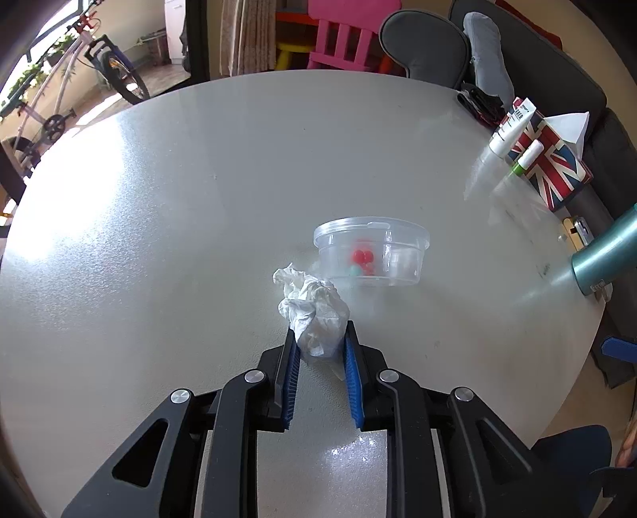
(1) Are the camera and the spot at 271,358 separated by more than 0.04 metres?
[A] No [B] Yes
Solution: [B]
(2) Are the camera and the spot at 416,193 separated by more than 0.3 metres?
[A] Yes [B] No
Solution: [B]
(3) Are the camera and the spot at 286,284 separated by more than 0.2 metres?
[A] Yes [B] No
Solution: [B]
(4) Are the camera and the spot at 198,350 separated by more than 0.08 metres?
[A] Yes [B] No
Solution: [A]
